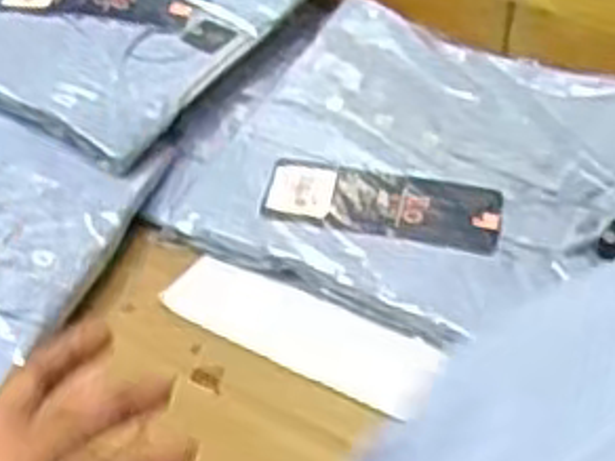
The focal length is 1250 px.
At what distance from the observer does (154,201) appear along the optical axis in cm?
68.2

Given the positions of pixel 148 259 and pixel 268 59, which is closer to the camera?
pixel 148 259

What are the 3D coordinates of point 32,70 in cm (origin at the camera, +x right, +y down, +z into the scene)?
(-16.0, -9.3, 72.1)

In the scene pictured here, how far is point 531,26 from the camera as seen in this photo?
0.730m

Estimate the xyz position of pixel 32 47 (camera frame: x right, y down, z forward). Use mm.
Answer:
(-163, -109, 737)

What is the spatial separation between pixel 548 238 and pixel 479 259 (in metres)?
0.037

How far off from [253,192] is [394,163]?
78mm

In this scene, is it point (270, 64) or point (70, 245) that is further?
point (270, 64)

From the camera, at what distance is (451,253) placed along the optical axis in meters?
0.642

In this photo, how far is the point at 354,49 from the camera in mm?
749

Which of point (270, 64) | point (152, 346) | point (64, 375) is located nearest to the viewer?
point (64, 375)

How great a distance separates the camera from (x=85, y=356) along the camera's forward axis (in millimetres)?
439

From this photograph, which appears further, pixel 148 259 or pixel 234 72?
pixel 234 72

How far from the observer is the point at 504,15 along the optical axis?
74.7 centimetres

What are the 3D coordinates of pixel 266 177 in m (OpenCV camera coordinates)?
(-0.022, -0.028, 0.672)

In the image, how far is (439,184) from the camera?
66.9cm

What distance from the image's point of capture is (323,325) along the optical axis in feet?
2.142

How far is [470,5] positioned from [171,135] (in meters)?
0.196

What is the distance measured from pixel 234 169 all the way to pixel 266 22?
0.357ft

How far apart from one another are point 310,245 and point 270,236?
0.021 meters

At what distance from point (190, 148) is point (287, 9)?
112 mm

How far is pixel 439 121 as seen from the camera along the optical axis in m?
0.705

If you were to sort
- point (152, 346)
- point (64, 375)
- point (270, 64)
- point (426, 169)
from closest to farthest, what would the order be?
point (64, 375) → point (152, 346) → point (426, 169) → point (270, 64)
